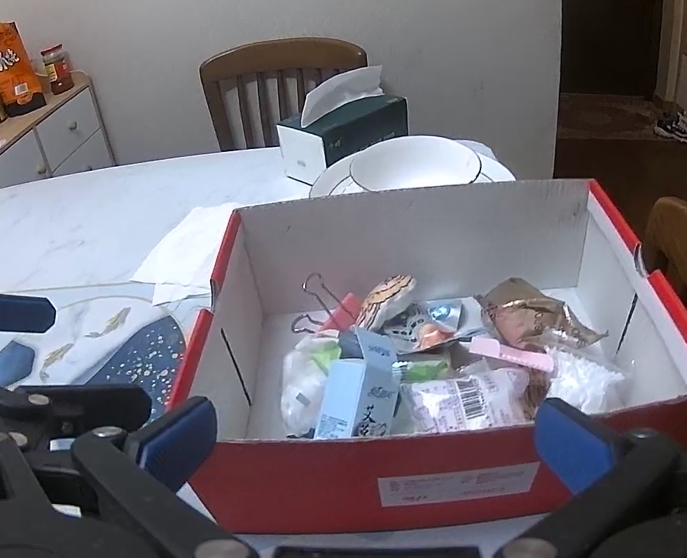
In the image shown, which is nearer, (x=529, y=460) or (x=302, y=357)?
(x=529, y=460)

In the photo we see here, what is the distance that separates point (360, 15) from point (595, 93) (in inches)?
84.53

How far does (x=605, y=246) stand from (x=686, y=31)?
287.4 cm

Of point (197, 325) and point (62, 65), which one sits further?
point (62, 65)

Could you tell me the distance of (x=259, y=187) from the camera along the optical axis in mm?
644

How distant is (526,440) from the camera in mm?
215

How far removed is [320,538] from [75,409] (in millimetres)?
190

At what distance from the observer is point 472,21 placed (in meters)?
1.158

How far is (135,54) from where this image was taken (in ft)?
4.137

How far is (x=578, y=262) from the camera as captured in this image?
406mm

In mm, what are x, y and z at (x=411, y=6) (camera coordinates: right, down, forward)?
(158, -670, 1152)

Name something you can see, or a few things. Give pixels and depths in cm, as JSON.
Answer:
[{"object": "blue patterned mat", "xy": [145, 357], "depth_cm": 43.2}]

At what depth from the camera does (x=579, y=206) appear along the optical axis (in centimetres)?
37.5

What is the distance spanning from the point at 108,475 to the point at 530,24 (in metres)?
1.363

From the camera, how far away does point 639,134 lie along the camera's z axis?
230.1 cm

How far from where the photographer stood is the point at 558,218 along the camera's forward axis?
38.3cm

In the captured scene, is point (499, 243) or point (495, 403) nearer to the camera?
point (495, 403)

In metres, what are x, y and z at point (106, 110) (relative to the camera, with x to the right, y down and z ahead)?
(-0.701, -0.492, 1.367)
